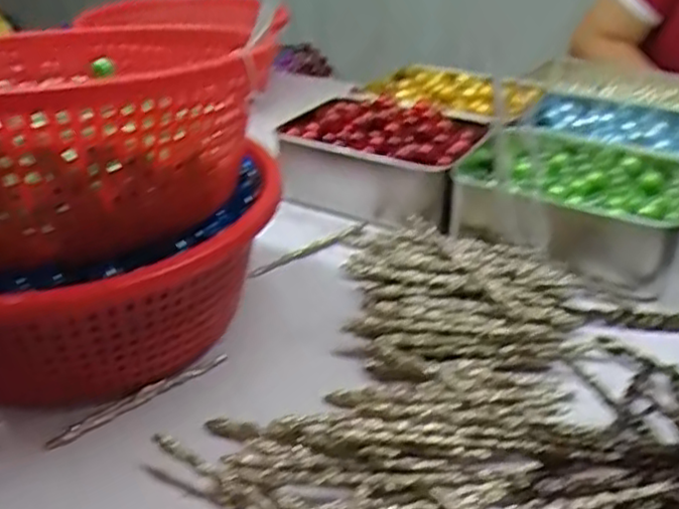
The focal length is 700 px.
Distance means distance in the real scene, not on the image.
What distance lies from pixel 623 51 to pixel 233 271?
0.823 meters

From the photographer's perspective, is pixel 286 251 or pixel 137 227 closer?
pixel 137 227

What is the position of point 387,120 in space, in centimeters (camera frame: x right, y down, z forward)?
(5.7, -16.0, 83.3)

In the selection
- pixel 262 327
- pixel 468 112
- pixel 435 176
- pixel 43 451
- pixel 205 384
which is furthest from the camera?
pixel 468 112

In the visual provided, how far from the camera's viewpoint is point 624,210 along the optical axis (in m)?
0.712

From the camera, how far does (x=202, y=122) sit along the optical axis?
49.6cm

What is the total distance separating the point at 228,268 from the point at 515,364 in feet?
0.816

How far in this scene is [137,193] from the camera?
1.583 feet

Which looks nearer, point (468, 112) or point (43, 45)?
point (43, 45)

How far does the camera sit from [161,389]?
568 millimetres

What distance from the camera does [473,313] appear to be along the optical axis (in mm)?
597

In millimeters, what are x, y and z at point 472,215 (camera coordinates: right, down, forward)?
(139, -40, 730)

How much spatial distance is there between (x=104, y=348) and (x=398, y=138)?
17.22 inches

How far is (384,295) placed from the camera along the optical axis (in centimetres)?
60.5

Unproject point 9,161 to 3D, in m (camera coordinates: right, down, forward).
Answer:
(-0.201, -0.057, 0.427)

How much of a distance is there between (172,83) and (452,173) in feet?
1.188

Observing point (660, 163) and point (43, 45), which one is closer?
point (43, 45)

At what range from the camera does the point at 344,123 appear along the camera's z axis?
0.847 metres

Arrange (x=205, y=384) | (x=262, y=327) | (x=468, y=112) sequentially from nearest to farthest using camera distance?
(x=205, y=384)
(x=262, y=327)
(x=468, y=112)

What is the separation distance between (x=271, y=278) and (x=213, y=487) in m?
0.271

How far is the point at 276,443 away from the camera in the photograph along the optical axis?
0.496 meters

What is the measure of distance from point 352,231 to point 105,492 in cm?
39.4

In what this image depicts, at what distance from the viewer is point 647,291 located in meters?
0.693
